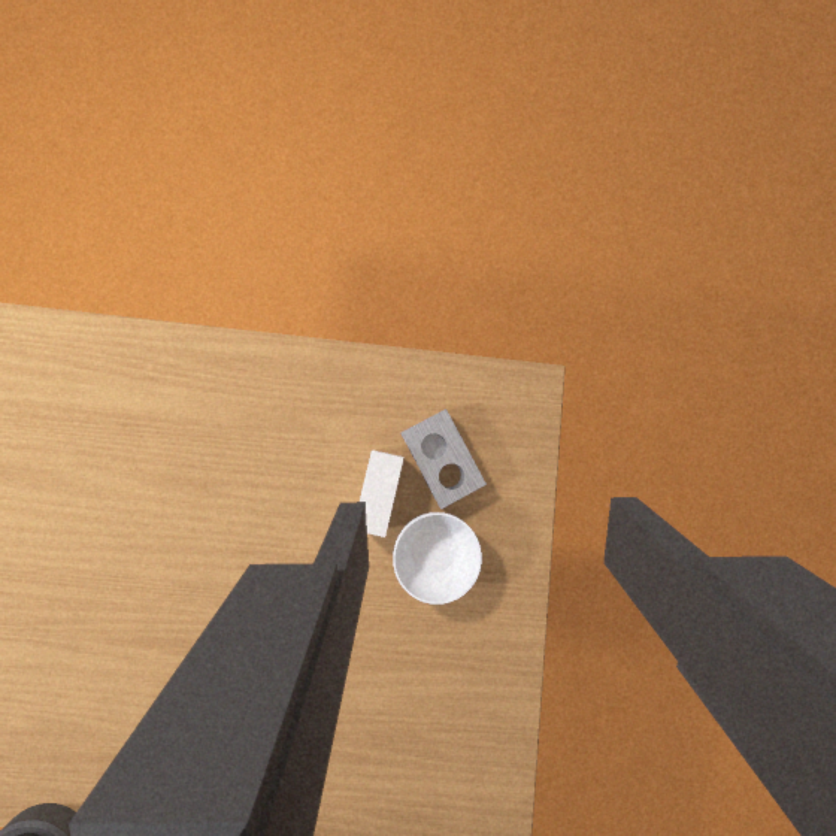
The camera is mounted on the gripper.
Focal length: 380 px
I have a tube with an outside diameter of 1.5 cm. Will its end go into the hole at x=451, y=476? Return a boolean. True
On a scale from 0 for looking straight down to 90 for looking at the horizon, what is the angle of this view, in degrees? 5 degrees.
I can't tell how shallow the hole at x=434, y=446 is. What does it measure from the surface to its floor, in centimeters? 1.7 cm.
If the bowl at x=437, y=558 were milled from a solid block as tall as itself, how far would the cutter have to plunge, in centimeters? 3.3 cm.
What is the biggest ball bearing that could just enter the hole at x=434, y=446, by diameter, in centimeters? 2.6 cm.
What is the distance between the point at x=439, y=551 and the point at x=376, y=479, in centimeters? 10.7 cm.
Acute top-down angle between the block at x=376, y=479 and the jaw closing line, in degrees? 76 degrees.
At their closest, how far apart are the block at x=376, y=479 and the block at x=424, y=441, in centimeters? 0.9 cm.
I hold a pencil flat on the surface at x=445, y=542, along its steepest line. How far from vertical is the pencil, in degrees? 89 degrees.
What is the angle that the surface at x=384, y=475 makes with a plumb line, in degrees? 90 degrees.
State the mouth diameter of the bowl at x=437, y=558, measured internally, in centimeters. 8.2 cm.
